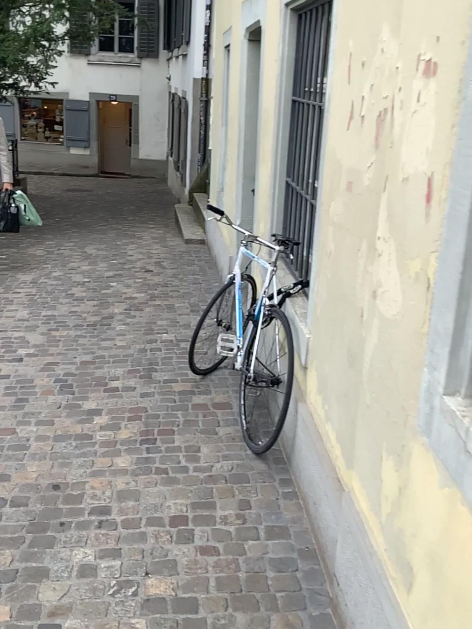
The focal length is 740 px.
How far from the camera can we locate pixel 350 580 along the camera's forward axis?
215 centimetres

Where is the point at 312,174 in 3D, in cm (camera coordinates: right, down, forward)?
(38, -70, 369)

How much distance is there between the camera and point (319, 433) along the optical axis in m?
2.75

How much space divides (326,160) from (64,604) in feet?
5.76

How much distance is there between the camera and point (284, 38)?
402 centimetres

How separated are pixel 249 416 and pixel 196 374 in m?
0.89

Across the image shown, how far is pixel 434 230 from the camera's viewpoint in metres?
1.57

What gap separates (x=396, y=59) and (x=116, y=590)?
5.99 feet

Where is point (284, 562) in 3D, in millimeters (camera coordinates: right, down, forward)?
(168, 862, 2617)

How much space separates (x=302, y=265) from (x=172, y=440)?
3.63 feet

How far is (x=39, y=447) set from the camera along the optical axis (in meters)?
3.44

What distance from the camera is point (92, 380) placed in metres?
4.30

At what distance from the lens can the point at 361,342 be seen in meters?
2.21

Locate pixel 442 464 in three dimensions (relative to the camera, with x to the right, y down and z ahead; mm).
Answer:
(418, 305, 1535)

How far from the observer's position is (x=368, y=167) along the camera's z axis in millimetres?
2125

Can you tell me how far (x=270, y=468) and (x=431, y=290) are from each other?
1912mm

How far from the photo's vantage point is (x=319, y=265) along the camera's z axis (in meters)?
2.80

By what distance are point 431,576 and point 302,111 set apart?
109 inches
